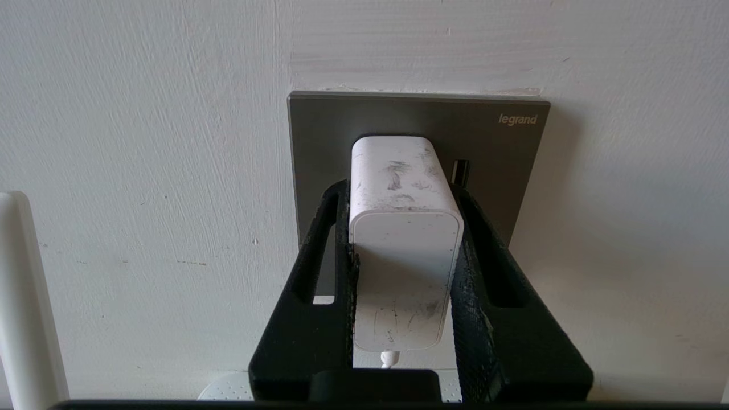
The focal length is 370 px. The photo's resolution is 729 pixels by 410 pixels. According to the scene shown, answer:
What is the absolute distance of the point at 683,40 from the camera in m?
0.127

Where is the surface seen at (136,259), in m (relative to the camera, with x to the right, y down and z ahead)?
(-0.103, 0.023, 0.168)

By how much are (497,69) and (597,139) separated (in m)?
0.052

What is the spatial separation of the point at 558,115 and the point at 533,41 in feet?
0.096

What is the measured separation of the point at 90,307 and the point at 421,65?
7.56 inches

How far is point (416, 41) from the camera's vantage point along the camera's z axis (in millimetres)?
123

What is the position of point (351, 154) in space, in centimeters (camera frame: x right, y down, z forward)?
(-0.4, -1.9, 12.7)

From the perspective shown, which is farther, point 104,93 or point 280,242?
point 280,242

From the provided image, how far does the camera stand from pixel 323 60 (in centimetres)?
12.5

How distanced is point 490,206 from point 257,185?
3.60 inches

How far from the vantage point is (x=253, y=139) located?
13.9 centimetres

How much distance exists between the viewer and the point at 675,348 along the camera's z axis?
20.6 cm

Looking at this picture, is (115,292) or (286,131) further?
(115,292)

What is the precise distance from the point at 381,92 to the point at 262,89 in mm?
41

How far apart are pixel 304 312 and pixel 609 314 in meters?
0.183

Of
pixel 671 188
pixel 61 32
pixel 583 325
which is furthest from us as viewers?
pixel 583 325

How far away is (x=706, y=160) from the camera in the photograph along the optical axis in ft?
0.488

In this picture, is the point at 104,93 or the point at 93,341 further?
the point at 93,341

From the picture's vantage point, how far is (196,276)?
0.567 ft

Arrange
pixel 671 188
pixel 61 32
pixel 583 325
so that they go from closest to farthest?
pixel 61 32 → pixel 671 188 → pixel 583 325

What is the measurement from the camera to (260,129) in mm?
136

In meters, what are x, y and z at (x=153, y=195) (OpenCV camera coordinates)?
(-0.086, -0.006, 0.151)

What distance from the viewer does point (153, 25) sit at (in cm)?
11.8
